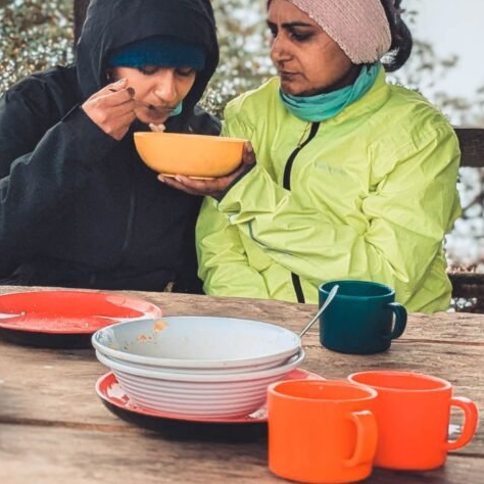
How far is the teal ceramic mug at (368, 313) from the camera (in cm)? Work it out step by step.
Opposite edges: (318, 317), (407, 317)
Actual size parallel to the image plane ≈ 12.9 cm
Size in the image = 407 - 318 = 89 px
Focal length ≈ 1030 px
Depth = focal length × actual size / size in the image = 1030 × 12.9 / 89 = 149.3 cm
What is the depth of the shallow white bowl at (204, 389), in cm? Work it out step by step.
Opposite edges: (95, 387), (315, 376)
Actual size parallel to the image plane ≈ 23.8 cm
Size in the image = √((315 - 95)² + (387 - 376)²) = 220 px
Depth = focal length × actual size / size in the image = 1030 × 23.8 / 220 = 111.4 cm
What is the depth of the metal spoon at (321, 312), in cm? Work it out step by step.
Opposite edges: (338, 284), (299, 341)
Actual size parallel to the image plane ≈ 10.0 cm
Size in the image = √((338 - 299)² + (341 - 284)²) = 69 px
Depth = focal length × actual size / size in the image = 1030 × 10.0 / 69 = 149.3 cm
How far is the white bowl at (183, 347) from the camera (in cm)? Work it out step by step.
Opposite edges: (91, 343), (300, 343)
Actual size parallel to the image plane ≈ 26.2 cm
Size in the image = 300 - 91 = 209 px
Depth = focal length × actual size / size in the image = 1030 × 26.2 / 209 = 129.1 cm
